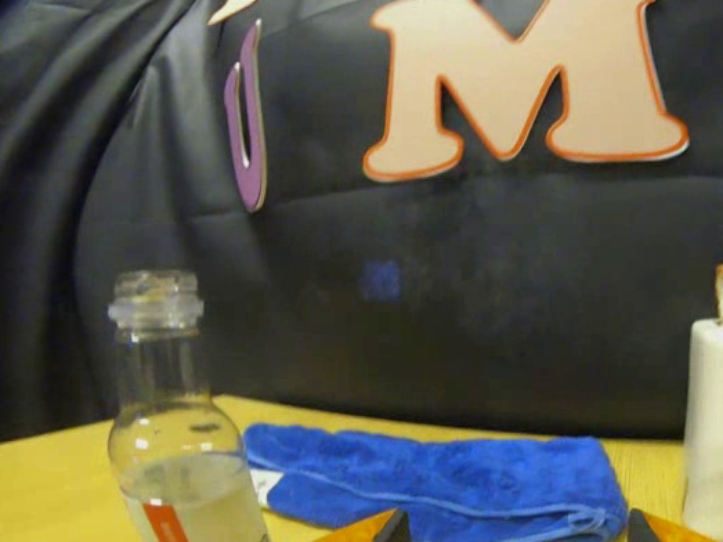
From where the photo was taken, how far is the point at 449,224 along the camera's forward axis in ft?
1.68

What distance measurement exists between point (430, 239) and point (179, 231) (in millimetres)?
561

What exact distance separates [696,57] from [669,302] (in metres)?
0.34

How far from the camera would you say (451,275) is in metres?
0.52

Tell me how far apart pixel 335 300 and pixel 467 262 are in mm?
204

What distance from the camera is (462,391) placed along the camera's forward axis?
1.720ft

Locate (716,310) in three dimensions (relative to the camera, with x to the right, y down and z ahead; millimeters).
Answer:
(361, 36, 342)

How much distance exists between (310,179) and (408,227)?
18.2 centimetres

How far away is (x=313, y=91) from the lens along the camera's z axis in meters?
0.63

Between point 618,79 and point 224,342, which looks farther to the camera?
point 224,342

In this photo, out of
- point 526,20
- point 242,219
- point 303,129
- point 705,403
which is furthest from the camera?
point 242,219

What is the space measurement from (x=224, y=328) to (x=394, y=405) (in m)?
0.35

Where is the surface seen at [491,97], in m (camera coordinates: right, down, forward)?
(0.134, -0.239, 0.476)

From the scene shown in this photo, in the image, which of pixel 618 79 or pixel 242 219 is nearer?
pixel 618 79

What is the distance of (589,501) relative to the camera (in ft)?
0.76

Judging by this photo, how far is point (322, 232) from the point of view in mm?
616

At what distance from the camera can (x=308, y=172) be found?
627 millimetres

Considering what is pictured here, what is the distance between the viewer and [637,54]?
0.39 meters

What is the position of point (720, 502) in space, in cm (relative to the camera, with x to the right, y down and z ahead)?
(20.8, 16.2, 16.4)

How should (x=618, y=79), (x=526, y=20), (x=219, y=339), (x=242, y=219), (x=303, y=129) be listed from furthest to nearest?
(x=219, y=339) > (x=242, y=219) > (x=303, y=129) > (x=526, y=20) > (x=618, y=79)

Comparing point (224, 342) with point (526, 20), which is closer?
point (526, 20)

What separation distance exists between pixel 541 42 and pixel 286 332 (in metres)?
0.57

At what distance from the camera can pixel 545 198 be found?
44.8 centimetres
